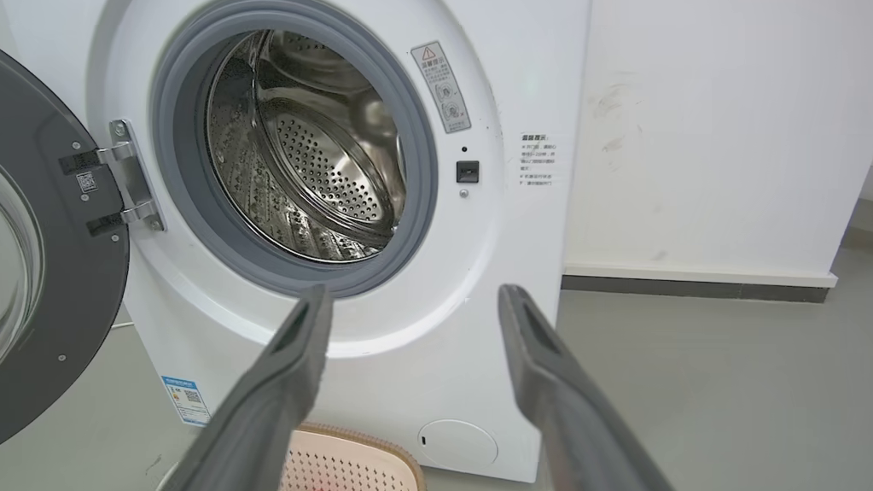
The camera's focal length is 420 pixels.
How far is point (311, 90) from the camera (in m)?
0.802
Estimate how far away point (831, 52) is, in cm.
73.1
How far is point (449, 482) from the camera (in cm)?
65.5
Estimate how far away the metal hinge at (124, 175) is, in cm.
49.5
